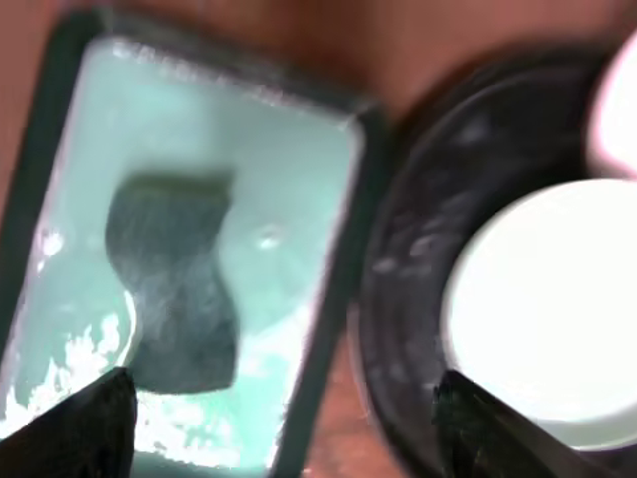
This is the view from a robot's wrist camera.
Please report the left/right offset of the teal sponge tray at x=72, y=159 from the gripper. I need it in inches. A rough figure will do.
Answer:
left 5 inches
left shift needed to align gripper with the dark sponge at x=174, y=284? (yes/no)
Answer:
yes
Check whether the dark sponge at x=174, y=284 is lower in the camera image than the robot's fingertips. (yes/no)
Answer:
no
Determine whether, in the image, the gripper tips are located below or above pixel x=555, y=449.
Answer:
above
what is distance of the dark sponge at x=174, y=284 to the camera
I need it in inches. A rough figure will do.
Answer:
about 10 inches
